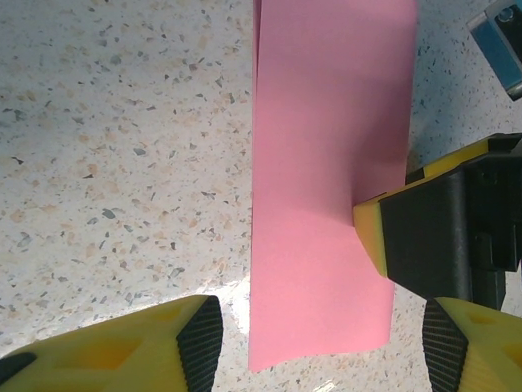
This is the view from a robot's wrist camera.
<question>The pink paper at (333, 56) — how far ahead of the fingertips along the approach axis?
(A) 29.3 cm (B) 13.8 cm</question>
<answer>(B)</answer>
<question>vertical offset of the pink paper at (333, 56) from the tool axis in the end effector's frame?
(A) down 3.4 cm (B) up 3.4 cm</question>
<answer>(B)</answer>
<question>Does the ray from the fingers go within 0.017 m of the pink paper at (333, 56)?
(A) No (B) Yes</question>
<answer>(A)</answer>
